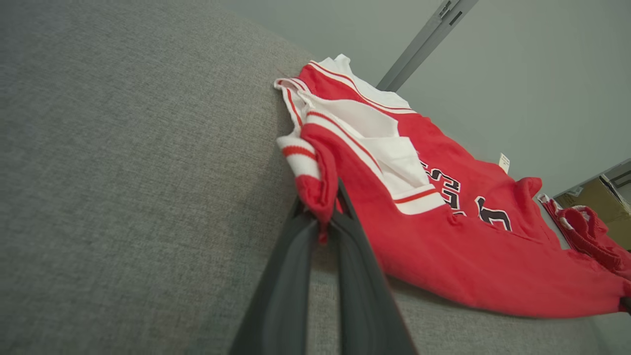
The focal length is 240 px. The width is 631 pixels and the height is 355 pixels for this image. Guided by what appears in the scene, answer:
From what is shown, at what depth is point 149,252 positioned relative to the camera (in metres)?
0.096

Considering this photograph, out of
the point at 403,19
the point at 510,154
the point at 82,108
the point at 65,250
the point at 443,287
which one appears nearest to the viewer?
the point at 65,250

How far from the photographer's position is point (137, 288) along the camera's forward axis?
88mm

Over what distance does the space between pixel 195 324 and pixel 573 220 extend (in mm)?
497

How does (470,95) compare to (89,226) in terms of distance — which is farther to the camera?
(470,95)

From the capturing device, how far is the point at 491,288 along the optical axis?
0.171 m

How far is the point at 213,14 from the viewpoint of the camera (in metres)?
0.216

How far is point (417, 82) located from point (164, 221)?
58.1cm

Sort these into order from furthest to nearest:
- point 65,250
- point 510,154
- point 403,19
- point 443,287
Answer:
1. point 510,154
2. point 403,19
3. point 443,287
4. point 65,250

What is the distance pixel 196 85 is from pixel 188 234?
3.88 inches

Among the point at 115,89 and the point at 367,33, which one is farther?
the point at 367,33

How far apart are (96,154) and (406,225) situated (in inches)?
6.72

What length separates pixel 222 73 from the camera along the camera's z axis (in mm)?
174

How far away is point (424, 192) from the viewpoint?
7.27 inches

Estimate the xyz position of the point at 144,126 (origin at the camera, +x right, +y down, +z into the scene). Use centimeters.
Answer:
(-8.7, -2.2, 12.3)

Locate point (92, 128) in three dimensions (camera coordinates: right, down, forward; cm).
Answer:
(-10.3, -2.0, 11.1)

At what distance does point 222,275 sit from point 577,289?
0.325 metres

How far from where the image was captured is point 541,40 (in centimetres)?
46.3

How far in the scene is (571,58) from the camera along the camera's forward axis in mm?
482

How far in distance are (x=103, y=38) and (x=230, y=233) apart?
14.6 centimetres

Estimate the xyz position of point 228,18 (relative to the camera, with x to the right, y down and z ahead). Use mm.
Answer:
(-78, -141, 222)

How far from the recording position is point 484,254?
0.621 ft
